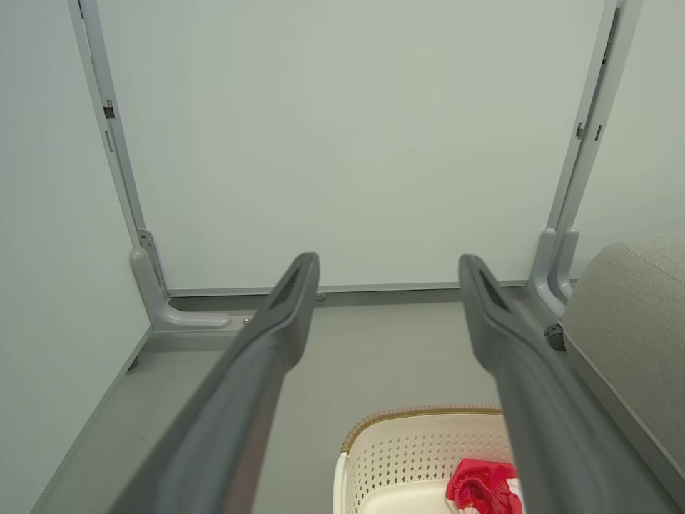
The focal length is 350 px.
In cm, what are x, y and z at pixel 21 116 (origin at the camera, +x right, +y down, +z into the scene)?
(-38.4, -16.8, 42.9)

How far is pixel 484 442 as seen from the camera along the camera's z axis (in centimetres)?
50.7

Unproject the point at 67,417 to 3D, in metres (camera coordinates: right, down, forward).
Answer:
(-0.387, 0.226, 0.518)

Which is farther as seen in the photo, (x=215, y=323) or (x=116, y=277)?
(x=215, y=323)

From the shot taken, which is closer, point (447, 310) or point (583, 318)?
point (583, 318)

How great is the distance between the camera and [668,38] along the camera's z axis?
0.63m

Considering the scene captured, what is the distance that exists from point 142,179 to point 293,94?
0.36 m

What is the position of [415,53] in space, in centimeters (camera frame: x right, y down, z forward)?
(14.0, -39.3, 64.5)

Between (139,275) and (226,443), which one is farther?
(139,275)

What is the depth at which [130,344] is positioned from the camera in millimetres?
680

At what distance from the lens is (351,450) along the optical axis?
0.45 meters

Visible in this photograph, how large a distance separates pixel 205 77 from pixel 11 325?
490 millimetres

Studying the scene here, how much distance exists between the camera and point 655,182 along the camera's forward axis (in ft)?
2.60

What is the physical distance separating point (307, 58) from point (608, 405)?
0.83 meters

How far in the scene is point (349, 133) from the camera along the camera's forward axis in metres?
0.71

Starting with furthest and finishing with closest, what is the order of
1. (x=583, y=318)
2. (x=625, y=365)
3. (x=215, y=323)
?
(x=215, y=323), (x=583, y=318), (x=625, y=365)

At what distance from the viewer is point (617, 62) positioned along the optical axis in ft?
2.17

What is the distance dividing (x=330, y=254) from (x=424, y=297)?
0.31 metres

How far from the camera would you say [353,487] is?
0.47 metres

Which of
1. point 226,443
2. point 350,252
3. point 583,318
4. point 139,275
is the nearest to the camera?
point 226,443

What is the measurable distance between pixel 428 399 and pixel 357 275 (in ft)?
1.11

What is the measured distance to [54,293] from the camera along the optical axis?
497 millimetres

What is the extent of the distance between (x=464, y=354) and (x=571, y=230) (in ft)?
1.41
